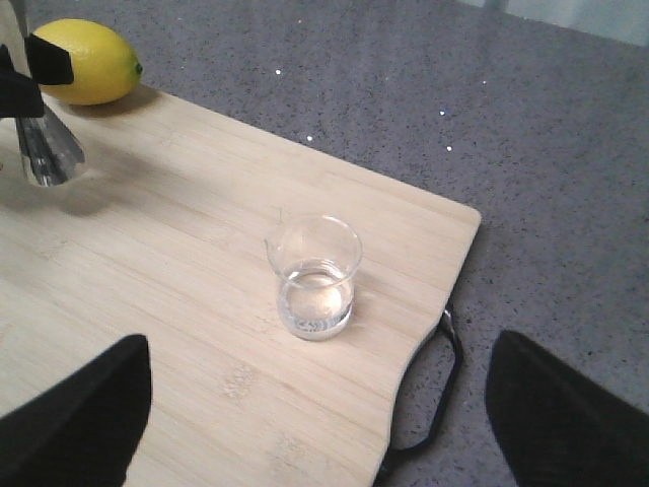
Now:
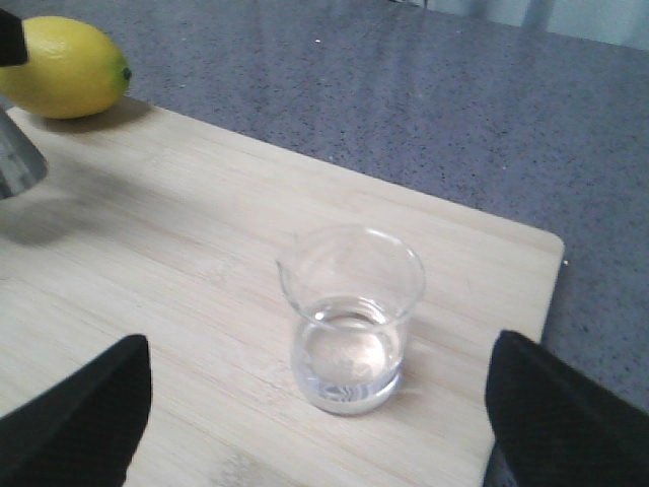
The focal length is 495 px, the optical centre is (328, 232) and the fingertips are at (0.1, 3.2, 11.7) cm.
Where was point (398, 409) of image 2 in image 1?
[348, 336]
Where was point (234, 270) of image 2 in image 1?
[235, 237]
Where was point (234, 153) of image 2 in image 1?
[229, 137]
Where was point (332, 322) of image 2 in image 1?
[304, 278]
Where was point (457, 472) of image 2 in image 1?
[385, 376]
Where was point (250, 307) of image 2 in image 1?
[247, 266]
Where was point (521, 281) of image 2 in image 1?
[444, 246]
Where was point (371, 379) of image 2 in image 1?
[330, 317]
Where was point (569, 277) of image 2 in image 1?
[485, 242]
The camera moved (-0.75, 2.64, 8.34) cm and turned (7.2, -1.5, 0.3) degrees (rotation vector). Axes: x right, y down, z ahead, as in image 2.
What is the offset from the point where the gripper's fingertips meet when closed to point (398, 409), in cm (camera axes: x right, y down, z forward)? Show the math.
Same point in image 1: (348, 336)
Lens distortion: small
Without the rotation = (348, 336) rotated by (-7.2, 1.5, -0.3) degrees = (363, 403)
Shift in x = 363 - 398 = -35 px
Pixels from centre = 363 - 328 = 35 px
Depth = (focal length × move right - pixels from centre × move ahead) / shift = (495 × (-0.75) - 35 × 8.34) / (-35) = (-371.25 - 291.9) / (-35) = -663.15 / (-35) = 18.9 cm
Right of the camera = (x - centre x) × depth / focal length = (398 - 328) × 18.9 / 495 = 2.7 cm
Down from the camera = (y - centre y) × depth / focal length = (409 - 232) × 18.9 / 495 = 6.8 cm
From the fingertips = (right, down, depth) - fingertips = (2.7, 6.8, 18.9) - (0.1, 3.2, 11.7) = (2.6, 3.6, 7.2) cm
Between the fingers? no
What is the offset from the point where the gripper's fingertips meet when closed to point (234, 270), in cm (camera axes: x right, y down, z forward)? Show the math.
Same point in image 1: (235, 237)
Lens distortion: small
Without the rotation = (235, 237) rotated by (-7.2, 1.5, -0.3) degrees = (248, 300)
Shift in y = 300 - 270 = 30 px
Pixels from centre = 300 - 232 = 68 px
Depth = (focal length × move down - pixels from centre × move ahead) / shift = (495 × 2.64 - 68 × 8.34) / 30 = (1306.8 - 567.12) / 30 = 739.68 / 30 = 24.7 cm
Right of the camera = (x - centre x) × depth / focal length = (234 - 328) × 24.7 / 495 = -4.7 cm
Down from the camera = (y - centre y) × depth / focal length = (270 - 232) × 24.7 / 495 = 1.9 cm
From the fingertips = (right, down, depth) - fingertips = (-4.7, 1.9, 24.7) - (0.1, 3.2, 11.7) = (-4.8, -1.3, 13.0) cm
Between the fingers? no
